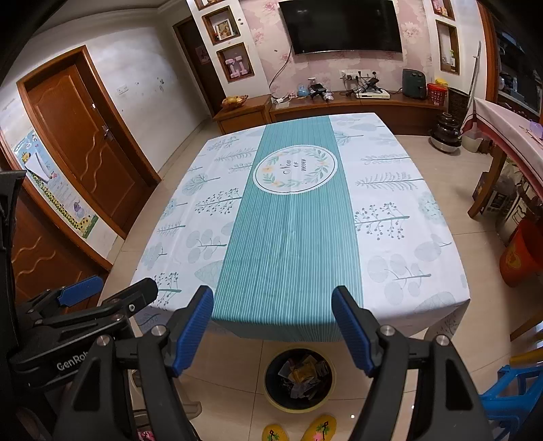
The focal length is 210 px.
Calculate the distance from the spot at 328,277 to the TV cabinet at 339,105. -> About 1.675 m.
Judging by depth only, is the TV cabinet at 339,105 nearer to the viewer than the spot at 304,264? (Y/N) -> N.
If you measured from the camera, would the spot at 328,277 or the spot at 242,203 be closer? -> The spot at 328,277.
